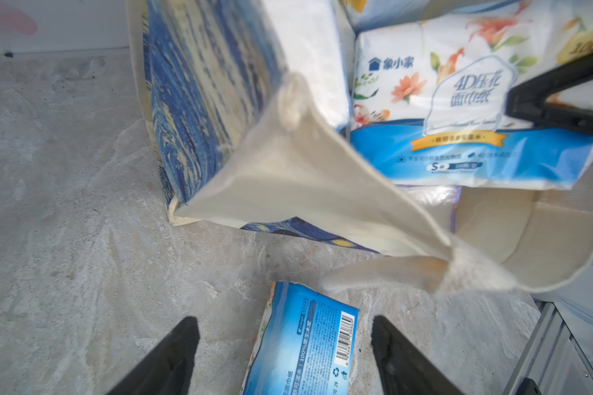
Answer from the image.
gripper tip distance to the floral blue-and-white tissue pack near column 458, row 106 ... 14 centimeters
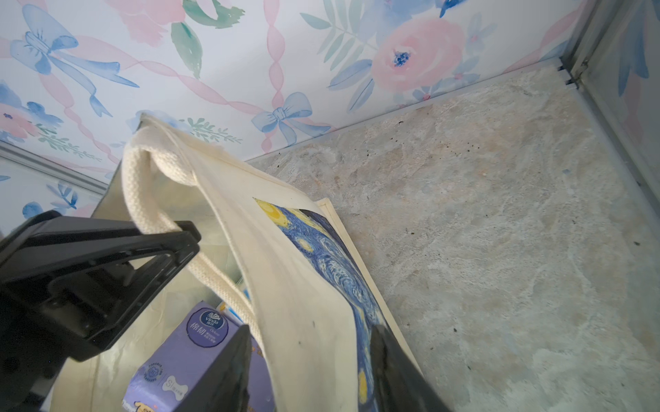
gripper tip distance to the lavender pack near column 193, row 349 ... 20 centimeters
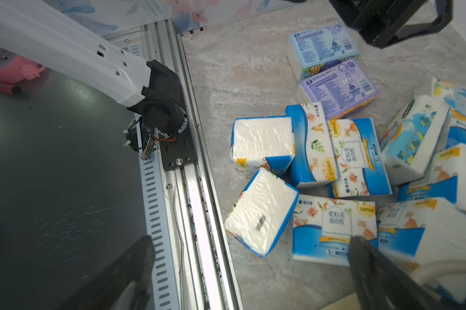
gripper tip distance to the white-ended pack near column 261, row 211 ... 17 centimeters
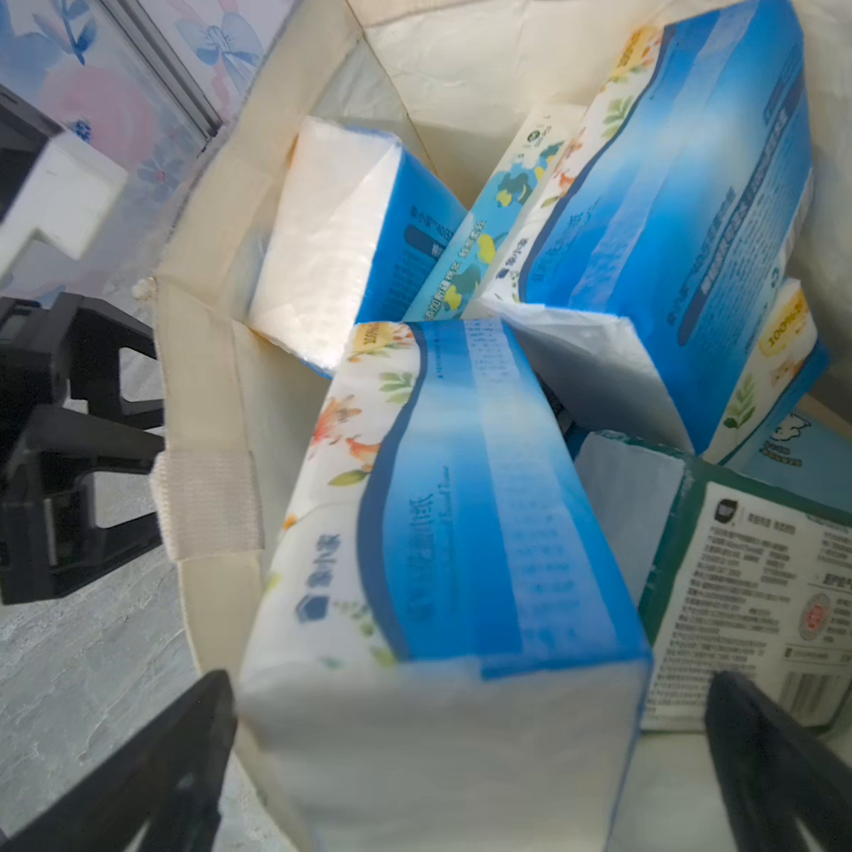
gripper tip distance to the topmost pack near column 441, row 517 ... 3 centimeters
